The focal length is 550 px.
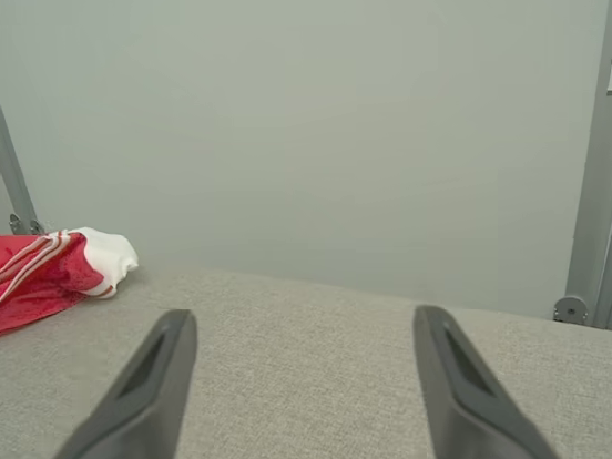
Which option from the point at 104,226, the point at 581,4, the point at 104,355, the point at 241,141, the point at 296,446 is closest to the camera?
the point at 296,446

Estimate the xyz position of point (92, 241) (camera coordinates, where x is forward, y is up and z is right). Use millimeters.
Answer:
(466, -10, -185)

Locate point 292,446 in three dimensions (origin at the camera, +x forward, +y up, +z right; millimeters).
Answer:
(266, -109, -7)

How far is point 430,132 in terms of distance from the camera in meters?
0.60

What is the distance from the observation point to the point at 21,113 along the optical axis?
88.3 cm

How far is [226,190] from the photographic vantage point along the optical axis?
75.1 cm

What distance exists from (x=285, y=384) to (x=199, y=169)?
0.50 m

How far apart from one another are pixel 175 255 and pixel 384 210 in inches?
13.78

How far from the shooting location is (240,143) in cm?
71.7

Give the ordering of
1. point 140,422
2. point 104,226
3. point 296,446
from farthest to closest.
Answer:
point 104,226, point 296,446, point 140,422

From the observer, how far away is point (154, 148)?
78.4 centimetres

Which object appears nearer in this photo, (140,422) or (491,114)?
(140,422)

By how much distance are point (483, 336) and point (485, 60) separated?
32.1 centimetres

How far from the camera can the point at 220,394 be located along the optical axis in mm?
307

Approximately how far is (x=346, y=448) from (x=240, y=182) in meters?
0.51

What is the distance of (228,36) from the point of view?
674 mm

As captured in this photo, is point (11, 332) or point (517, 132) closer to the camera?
point (11, 332)

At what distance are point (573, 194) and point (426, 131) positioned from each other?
16.1cm

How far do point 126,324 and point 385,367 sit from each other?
19.3cm

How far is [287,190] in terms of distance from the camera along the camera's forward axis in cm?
70.6

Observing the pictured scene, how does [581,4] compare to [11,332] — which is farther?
[581,4]

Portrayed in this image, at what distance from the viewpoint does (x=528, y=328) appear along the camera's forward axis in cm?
35.0

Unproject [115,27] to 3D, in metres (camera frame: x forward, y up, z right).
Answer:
(0.744, 0.270, -0.255)
